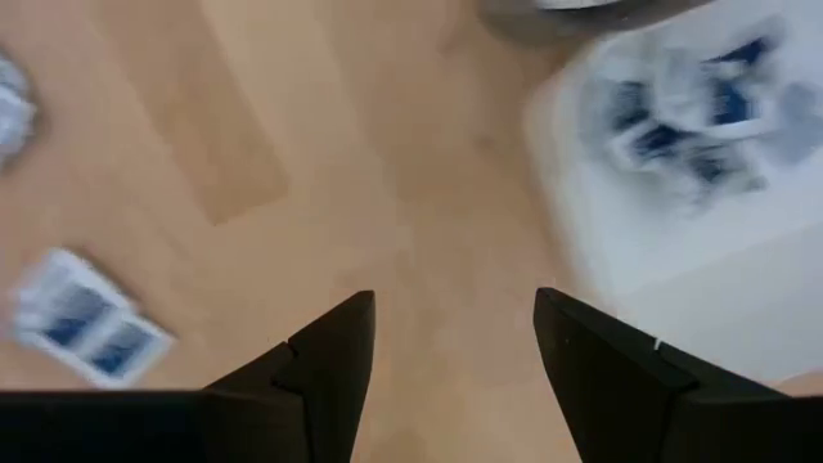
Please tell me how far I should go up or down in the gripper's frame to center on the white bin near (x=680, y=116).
Move 1.5 inches up.
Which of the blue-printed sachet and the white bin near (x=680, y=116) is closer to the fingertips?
The white bin sits closer.
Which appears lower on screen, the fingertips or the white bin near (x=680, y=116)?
The fingertips are lower in the image.
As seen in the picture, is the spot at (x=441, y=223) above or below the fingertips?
The spot at (x=441, y=223) appears above the fingertips in the picture.
